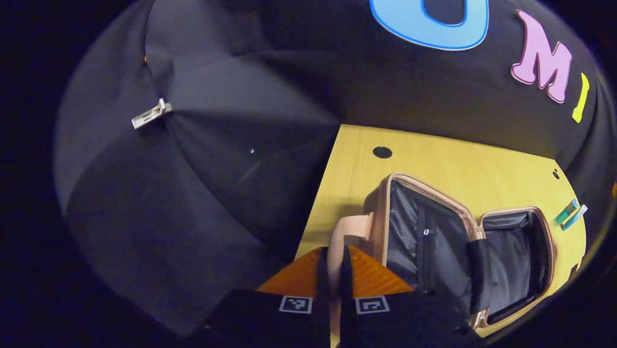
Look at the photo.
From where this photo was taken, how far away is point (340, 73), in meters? 0.398
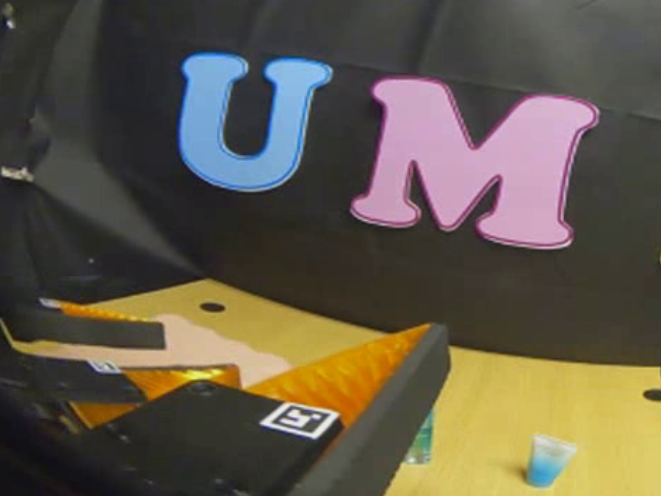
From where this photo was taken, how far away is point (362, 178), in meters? 0.748
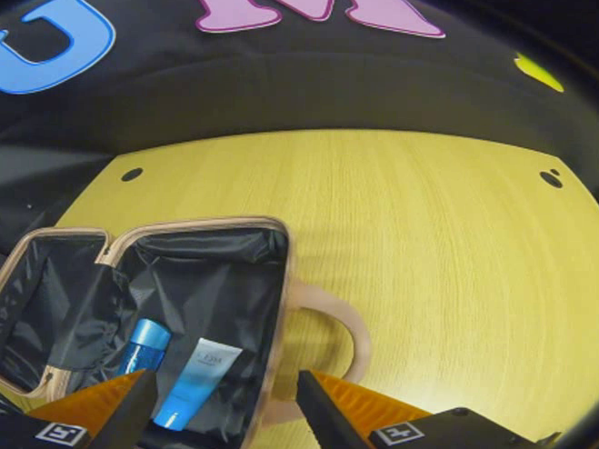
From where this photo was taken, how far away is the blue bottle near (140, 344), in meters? 0.234
